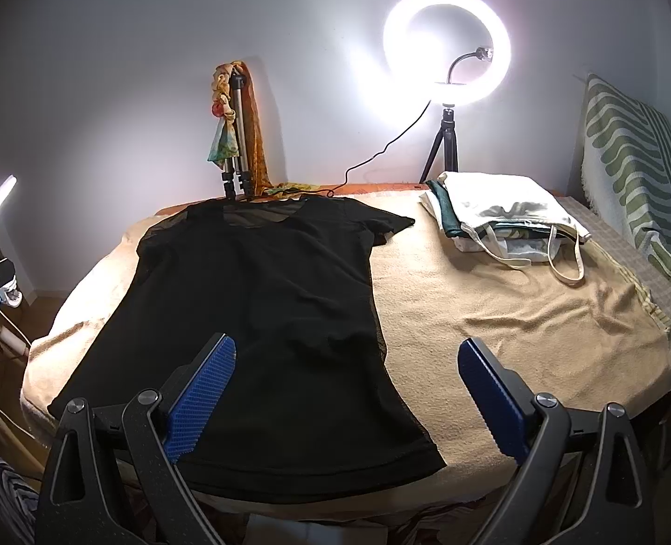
1. From the camera's point of view, is pixel <114, 207> more than 140 centimeters away? Answer yes or no.
no
2. At what distance from the camera does pixel <283, 73> appear?
51.2 centimeters
3. Measure the straight-line distance from pixel <427, 336> to pixel <391, 355>.
4.4 centimeters
4. Is the distance from the camera to pixel <277, 435> smaller than the distance from the camera to pixel <391, 355>? Answer yes or no.
yes
5. In this picture, how far from the camera is pixel <574, 264>?
33.3 centimeters
6. Measure how far pixel <277, 435> and pixel <114, 207> are from each other.
87.6 centimeters
7. Distance of pixel <392, 436> from the lens?
19.1 centimeters
